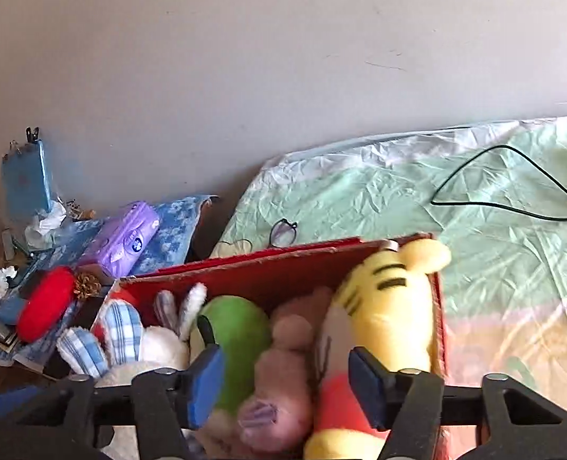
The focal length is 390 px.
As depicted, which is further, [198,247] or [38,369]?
[198,247]

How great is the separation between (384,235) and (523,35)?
384 mm

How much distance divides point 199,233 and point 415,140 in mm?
430

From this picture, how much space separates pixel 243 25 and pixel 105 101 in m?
0.368

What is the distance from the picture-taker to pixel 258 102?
681 millimetres

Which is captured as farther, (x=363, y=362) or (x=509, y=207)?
(x=509, y=207)

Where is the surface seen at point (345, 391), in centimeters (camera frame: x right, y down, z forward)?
(3.3, 8.7, 20.0)

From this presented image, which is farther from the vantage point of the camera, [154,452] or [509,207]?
[509,207]

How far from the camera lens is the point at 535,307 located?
320 mm

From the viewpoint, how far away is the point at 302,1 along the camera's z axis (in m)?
0.537

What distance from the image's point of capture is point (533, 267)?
354mm

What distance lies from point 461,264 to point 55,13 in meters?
0.866

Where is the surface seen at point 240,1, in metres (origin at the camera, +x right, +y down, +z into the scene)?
(-0.069, -0.371, 0.560)

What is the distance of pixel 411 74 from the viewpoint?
0.566m

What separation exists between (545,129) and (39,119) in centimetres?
108.1

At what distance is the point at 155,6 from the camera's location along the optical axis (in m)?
0.594

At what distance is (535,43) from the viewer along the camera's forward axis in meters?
0.459

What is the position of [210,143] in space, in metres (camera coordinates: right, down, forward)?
(-0.145, -0.173, 0.771)

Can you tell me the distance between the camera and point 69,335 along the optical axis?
0.262 metres

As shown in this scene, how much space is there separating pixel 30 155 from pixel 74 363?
84.0 cm

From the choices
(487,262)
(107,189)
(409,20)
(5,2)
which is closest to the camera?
(487,262)

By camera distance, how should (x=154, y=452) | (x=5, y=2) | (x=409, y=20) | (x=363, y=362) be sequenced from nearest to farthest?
(x=154, y=452)
(x=363, y=362)
(x=409, y=20)
(x=5, y=2)

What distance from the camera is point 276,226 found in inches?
21.99
